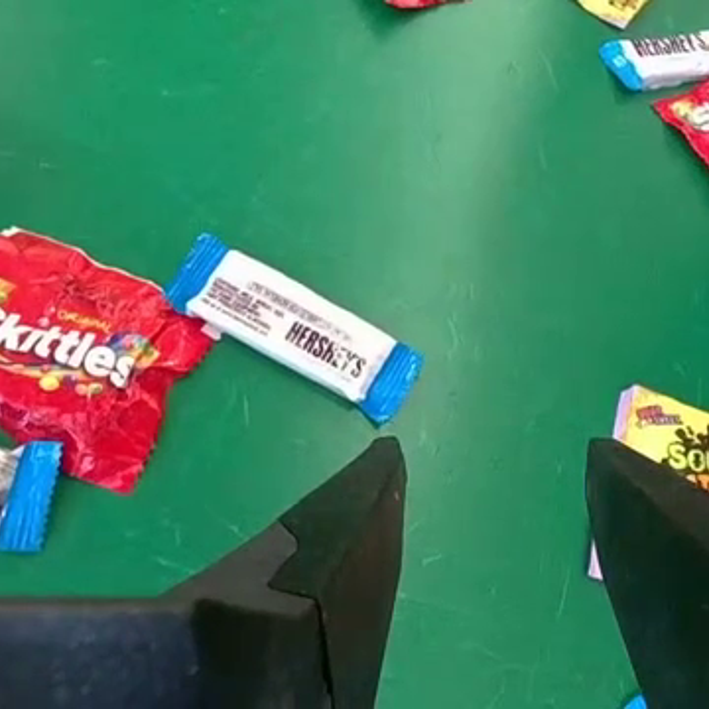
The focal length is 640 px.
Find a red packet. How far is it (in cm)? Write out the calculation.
Location: (48, 365)
Edges: (14, 437), (95, 260)
Size in pixels = sqrt((95 - 14)^2 + (437 - 260)^2) = 195 px
Actual size ≈ 6.8 cm
Depth = focal length * actual size / size in pixels = 640 * 6.8 / 195 = 22.3 cm
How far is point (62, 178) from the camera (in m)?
0.24
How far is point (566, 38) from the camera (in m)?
0.34
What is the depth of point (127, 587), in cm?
20.0
